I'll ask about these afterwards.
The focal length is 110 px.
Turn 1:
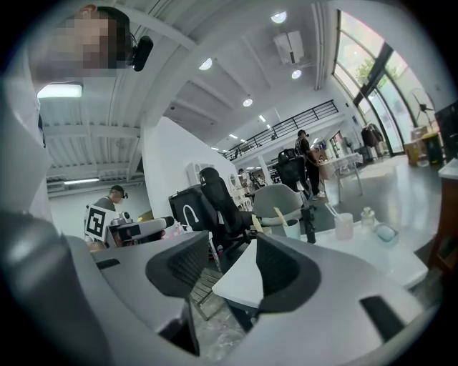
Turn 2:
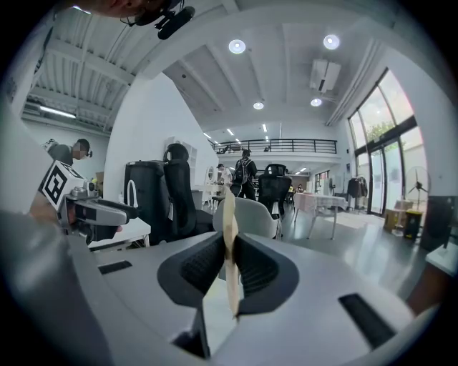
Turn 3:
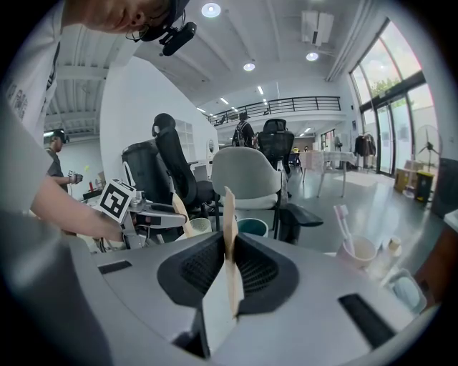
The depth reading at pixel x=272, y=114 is 4.58 metres.
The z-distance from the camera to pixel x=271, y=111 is 4.81 metres.
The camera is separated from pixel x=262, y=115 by 4.83 metres.
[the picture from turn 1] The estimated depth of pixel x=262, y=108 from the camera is 5.50 metres.
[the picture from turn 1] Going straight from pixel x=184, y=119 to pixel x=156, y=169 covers 5.89 metres.
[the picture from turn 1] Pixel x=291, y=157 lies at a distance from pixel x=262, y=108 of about 5.75 metres.
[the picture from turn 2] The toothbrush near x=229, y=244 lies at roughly 0.09 metres from the camera.
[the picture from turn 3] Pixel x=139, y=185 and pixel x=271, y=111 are 6.18 metres apart.
